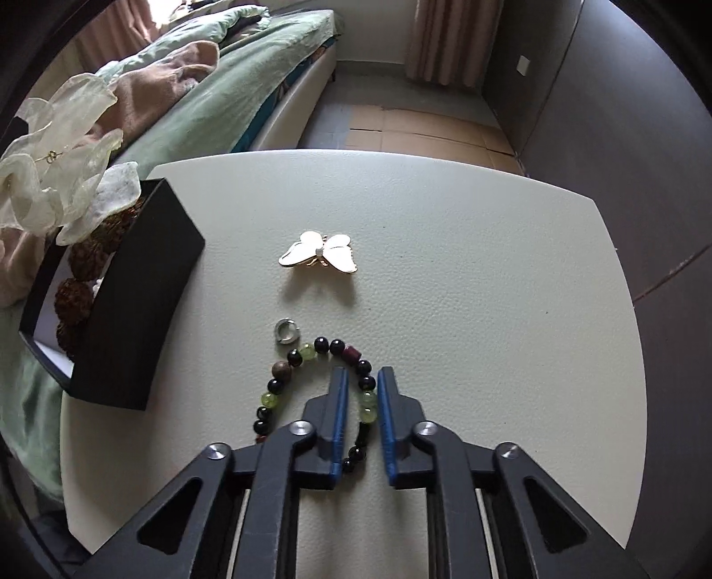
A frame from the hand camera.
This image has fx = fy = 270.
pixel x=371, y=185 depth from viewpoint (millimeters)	176
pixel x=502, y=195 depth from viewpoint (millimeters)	175
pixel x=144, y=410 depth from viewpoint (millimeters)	115
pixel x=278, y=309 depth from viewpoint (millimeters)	142
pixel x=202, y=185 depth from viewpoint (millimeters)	180
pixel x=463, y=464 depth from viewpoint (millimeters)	62
